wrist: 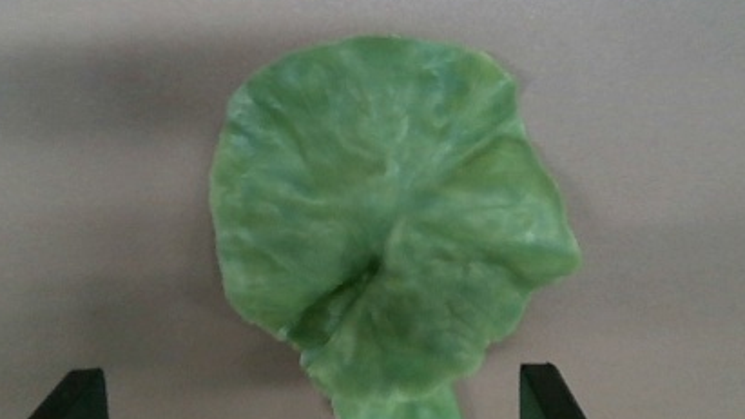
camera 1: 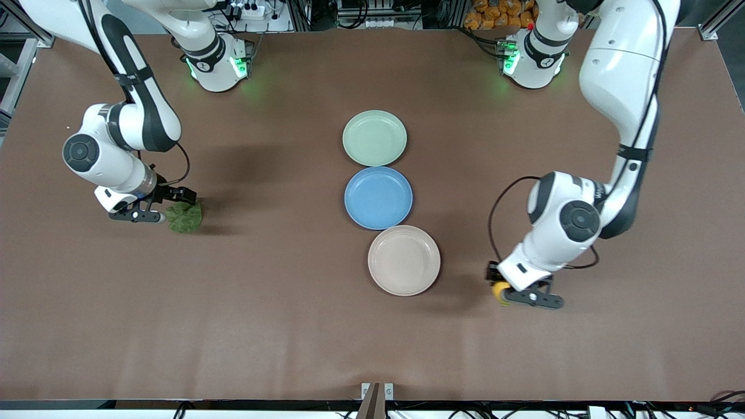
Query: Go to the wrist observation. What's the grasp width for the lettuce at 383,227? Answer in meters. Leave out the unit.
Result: 0.11
